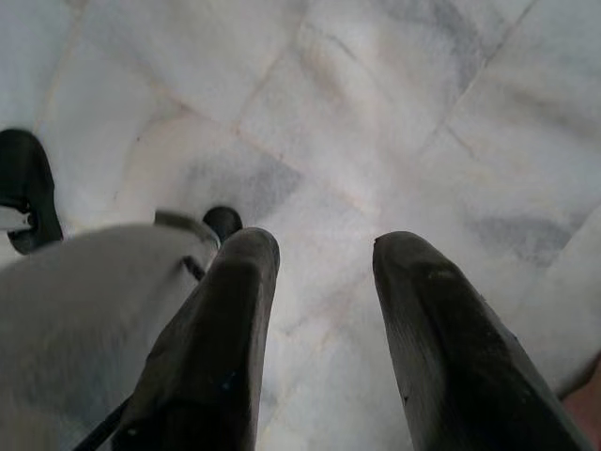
Query: Between the spot at pixel (97, 356) and the spot at pixel (525, 194), which is further from where the shot was taken?
Result: the spot at pixel (525, 194)
Query: Estimate depth: the spot at pixel (104, 67). No need to be exact.
Result: 58 cm
Query: Compute the norm of the vector from the spot at pixel (104, 67) to the spot at pixel (505, 104). No need to be exact.
Result: 65 cm
Query: How far off is the spot at pixel (157, 50) from whoever took this picture? No need to be exact.
Result: 58 cm
Query: Camera distance of the spot at pixel (549, 48)? No need to be exact.
Result: 63 cm
Query: How far is the spot at pixel (100, 57) from me, looking through this camera? No need to be exact.
Result: 57 cm
Query: Determine whether the spot at pixel (505, 104) is positioned at a distance of less than 33 cm from the camera.
Result: nope
